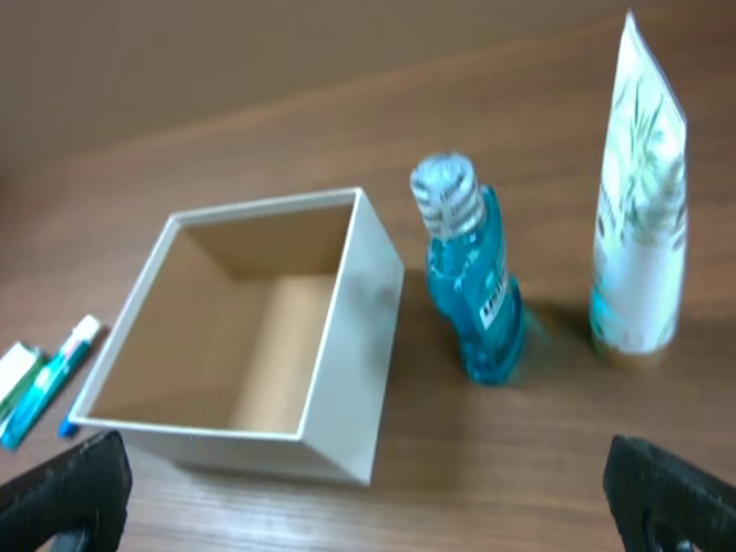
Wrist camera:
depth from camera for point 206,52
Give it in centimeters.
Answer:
I'd estimate 65.4 centimeters.
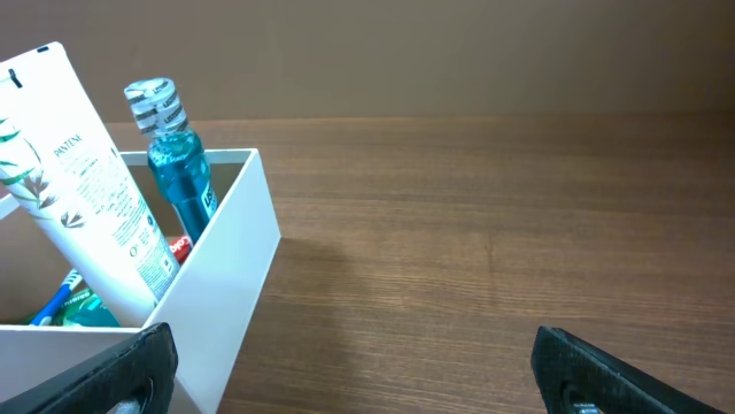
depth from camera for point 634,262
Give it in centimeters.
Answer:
I'd estimate 32.6 centimeters.
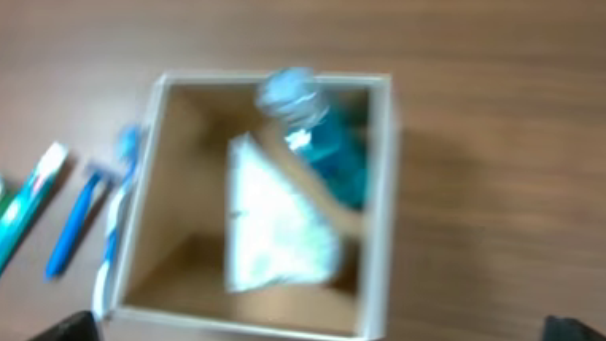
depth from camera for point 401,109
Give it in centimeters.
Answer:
I'd estimate 47.2 centimeters.
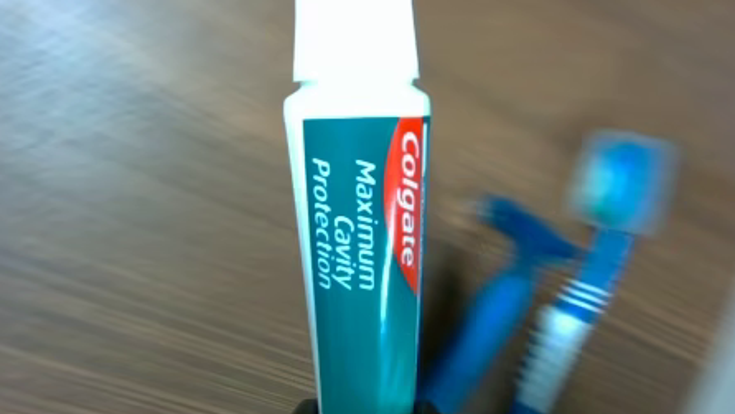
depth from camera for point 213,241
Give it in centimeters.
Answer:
I'd estimate 17.9 centimeters.
